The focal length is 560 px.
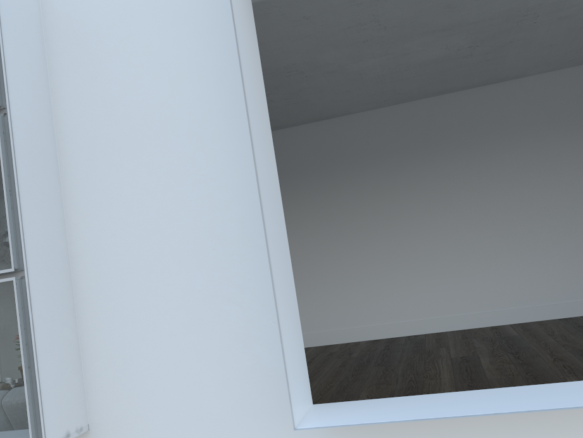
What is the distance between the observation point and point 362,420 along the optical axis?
2200mm

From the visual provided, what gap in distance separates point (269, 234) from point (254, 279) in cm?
40

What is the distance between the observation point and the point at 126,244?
9.23 ft

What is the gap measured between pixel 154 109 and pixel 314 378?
399 centimetres

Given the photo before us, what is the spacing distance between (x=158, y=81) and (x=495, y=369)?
13.2 ft

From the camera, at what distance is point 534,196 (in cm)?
749

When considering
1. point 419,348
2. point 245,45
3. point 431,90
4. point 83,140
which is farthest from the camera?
point 431,90

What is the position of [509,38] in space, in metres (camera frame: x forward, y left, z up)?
(5.94, -2.30, 1.91)

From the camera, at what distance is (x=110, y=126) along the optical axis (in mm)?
2863

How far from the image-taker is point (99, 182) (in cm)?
287

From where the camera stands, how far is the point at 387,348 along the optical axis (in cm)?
709

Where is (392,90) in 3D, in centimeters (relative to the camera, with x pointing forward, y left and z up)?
(725, -131, 165)

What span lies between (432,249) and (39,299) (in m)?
6.03

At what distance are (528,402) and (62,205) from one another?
235cm

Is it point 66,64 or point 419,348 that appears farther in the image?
point 419,348

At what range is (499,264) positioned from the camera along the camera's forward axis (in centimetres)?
757

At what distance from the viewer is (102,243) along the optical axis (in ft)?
9.35

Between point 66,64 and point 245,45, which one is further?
point 66,64

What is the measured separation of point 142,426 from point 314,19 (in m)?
3.46

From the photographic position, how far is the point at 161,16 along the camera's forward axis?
9.24ft

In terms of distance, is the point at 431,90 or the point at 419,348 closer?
the point at 419,348

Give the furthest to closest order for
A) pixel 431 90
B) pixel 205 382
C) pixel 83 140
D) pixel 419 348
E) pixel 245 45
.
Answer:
pixel 431 90 → pixel 419 348 → pixel 83 140 → pixel 205 382 → pixel 245 45

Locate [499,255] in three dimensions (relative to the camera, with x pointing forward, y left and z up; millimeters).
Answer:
(7573, -2792, -492)
